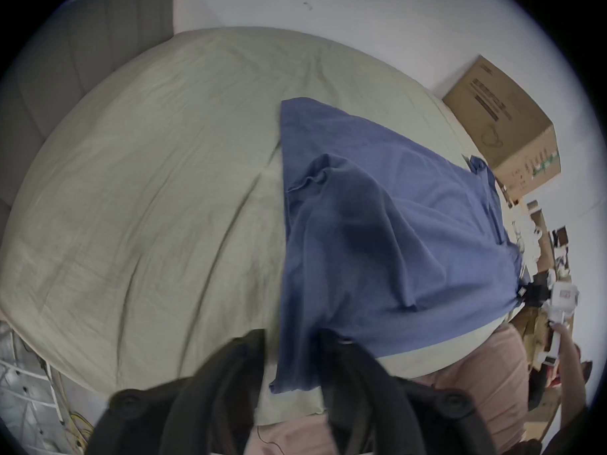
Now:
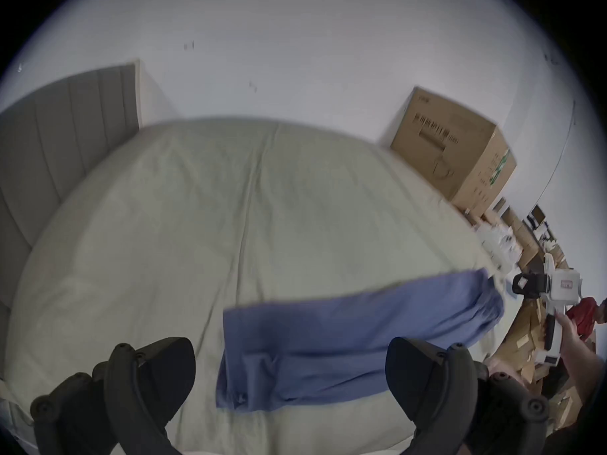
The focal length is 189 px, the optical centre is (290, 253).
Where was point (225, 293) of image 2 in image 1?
[288, 142]
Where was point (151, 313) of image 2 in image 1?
[189, 153]
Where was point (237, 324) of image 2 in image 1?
[302, 173]
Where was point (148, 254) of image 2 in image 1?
[193, 104]
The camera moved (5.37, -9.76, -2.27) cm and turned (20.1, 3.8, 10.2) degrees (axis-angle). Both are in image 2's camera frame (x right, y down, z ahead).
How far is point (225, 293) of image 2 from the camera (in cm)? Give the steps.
In image 1: (288, 142)
Lens distortion: too large to triangulate
Depth: about 22.9 cm
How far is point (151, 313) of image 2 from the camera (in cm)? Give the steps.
In image 1: (189, 153)
Lens distortion: too large to triangulate
Depth: about 18.8 cm
